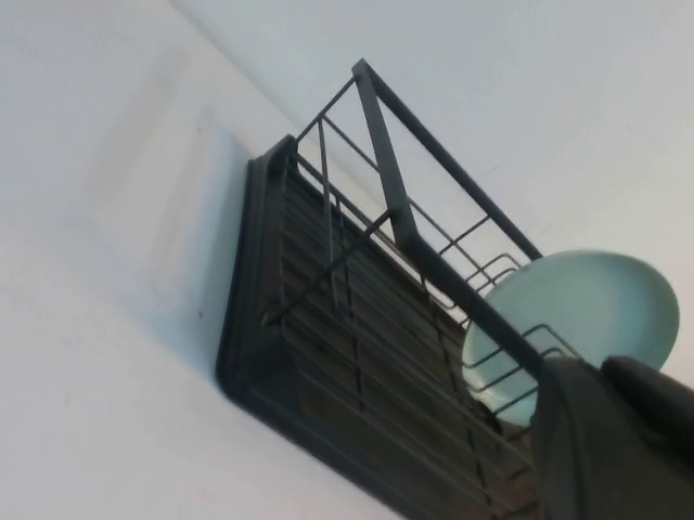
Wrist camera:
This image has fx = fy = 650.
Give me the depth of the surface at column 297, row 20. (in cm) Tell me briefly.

Looks like 70.3 centimeters.

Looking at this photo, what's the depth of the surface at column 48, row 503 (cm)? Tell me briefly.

Estimated at 23.0 centimeters.

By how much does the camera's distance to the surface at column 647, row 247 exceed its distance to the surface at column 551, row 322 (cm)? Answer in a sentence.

Depth difference is 32.7 centimeters.

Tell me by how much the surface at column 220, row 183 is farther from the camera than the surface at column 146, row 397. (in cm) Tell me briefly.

Something like 21.9 centimeters.

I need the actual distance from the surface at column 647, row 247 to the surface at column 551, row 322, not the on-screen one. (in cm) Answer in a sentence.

I'd say 40.5 centimeters.

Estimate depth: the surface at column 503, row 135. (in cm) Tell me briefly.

Estimated at 77.8 centimeters.

